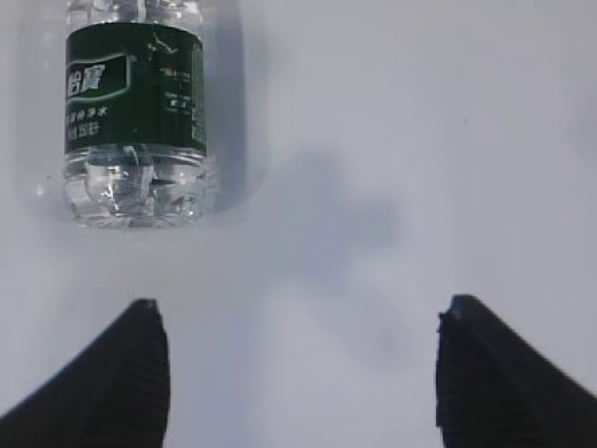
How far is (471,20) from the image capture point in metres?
0.33

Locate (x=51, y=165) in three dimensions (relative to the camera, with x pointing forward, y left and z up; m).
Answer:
(0.328, 0.122, 0.029)

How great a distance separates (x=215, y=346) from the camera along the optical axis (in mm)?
315

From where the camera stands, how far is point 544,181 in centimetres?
31.6

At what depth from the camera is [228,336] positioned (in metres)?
0.32

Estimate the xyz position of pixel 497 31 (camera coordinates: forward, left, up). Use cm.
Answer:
(32.5, -10.0, 9.7)

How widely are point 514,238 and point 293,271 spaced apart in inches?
4.19

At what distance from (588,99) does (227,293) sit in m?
0.20

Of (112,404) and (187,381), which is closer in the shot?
(112,404)

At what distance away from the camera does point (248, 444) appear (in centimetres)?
30.9

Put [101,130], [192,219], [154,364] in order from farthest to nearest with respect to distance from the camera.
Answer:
[192,219]
[101,130]
[154,364]

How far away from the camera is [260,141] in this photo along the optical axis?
1.065ft

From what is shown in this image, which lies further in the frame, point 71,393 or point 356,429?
point 356,429

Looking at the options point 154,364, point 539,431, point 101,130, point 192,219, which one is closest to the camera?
point 539,431

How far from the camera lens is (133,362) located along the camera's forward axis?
98 mm

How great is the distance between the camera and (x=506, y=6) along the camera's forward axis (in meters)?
0.33

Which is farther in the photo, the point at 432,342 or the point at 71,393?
the point at 432,342

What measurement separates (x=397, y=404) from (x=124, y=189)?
15.6 cm

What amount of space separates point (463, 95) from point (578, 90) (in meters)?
0.06

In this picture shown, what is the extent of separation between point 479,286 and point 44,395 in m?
0.26

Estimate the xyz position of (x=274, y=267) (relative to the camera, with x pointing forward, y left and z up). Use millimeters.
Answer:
(317, 12, -21)

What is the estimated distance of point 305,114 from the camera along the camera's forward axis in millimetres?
325

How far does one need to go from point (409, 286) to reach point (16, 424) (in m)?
0.25
